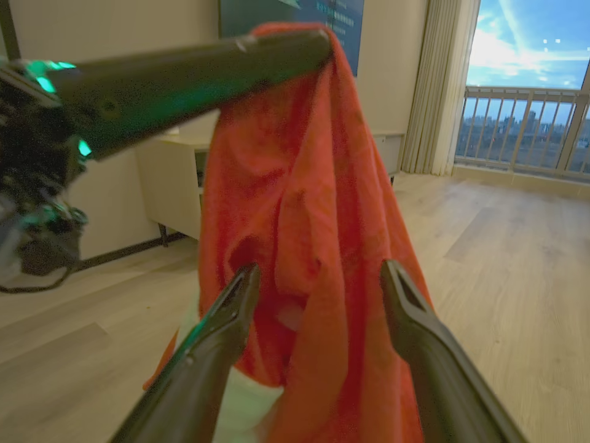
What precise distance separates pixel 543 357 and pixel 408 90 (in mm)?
3106

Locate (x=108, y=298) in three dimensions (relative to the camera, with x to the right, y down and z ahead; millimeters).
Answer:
(-667, 278, 1142)

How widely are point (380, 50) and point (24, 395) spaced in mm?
3008

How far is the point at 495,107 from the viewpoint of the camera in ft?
11.001

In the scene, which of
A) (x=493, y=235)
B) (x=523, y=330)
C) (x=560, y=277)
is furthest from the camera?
(x=493, y=235)

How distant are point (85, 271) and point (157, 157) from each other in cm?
56.7

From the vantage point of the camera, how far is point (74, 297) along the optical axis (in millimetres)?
1149

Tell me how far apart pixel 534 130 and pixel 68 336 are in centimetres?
427.4

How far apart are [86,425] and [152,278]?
636 mm

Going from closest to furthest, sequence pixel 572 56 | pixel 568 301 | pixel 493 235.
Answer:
pixel 568 301 < pixel 493 235 < pixel 572 56

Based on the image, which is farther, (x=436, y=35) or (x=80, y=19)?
(x=436, y=35)

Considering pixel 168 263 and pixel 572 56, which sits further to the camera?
pixel 572 56

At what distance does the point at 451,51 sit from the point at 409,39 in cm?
53.2

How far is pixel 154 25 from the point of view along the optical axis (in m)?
1.256

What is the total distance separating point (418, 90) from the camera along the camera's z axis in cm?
340.5

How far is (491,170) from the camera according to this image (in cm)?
333.0

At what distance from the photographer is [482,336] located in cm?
95.7

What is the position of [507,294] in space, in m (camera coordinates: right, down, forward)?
(0.878, 0.302, 1.196)

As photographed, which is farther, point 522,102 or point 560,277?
point 522,102

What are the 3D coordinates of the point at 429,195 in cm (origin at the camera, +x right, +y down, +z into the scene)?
(120.5, -23.0, 265.5)

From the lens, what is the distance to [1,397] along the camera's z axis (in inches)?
29.45

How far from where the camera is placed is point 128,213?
55.33 inches

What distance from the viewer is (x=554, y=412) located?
693 millimetres
